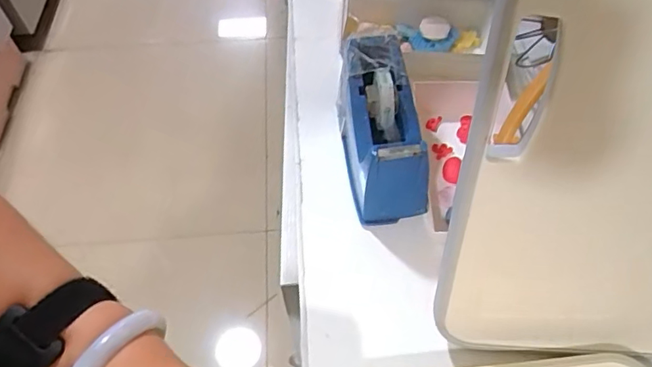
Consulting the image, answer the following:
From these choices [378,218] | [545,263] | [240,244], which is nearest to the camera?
[545,263]

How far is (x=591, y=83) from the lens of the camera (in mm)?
243

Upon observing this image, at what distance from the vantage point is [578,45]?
0.228 metres

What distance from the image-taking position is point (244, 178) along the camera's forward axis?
6.845 ft

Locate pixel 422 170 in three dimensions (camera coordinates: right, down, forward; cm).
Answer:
(7.1, -1.0, 38.3)

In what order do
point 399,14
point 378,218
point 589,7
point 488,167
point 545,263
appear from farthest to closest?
1. point 399,14
2. point 378,218
3. point 545,263
4. point 488,167
5. point 589,7

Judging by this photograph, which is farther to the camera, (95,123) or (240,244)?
(95,123)

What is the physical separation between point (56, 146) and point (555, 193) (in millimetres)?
2042

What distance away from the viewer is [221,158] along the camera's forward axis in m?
2.136

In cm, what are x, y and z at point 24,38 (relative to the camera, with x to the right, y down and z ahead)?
(-106.9, -51.5, 190.7)

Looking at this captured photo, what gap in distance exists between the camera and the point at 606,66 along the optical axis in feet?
0.783

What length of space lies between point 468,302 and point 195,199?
6.139ft

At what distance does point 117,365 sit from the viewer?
0.262 metres

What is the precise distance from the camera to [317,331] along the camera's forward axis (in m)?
0.380

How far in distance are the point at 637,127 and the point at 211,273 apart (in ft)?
4.001

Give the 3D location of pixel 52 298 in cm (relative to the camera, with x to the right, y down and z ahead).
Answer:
(-14.2, 6.0, 27.9)

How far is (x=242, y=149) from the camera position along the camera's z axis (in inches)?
83.01

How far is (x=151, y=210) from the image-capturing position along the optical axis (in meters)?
2.081

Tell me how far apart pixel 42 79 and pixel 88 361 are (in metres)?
1.997

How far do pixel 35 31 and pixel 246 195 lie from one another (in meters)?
0.954

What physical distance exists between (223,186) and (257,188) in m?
0.146

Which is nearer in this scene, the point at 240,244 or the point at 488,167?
the point at 488,167
